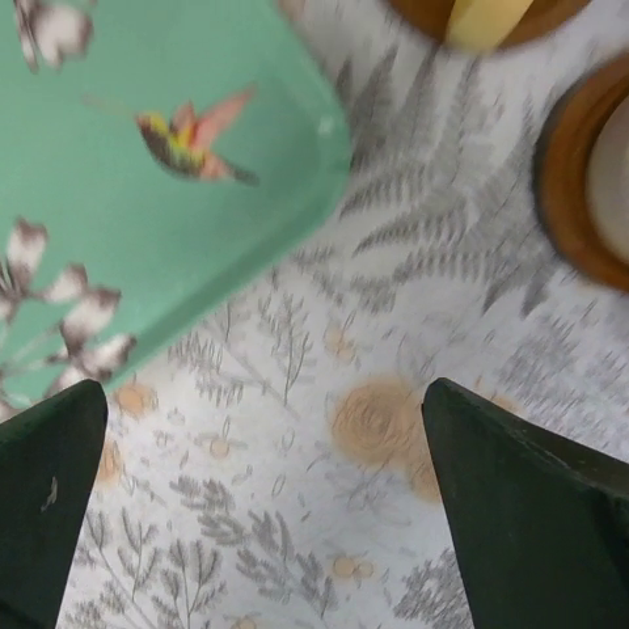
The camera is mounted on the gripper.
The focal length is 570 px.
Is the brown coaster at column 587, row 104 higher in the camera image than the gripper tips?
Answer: Yes.
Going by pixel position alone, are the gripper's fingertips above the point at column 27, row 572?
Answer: Yes.
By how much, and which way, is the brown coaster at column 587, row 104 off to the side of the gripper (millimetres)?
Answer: Right: 136 millimetres.
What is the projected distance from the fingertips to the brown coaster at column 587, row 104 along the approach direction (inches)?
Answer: ~5.6 inches.
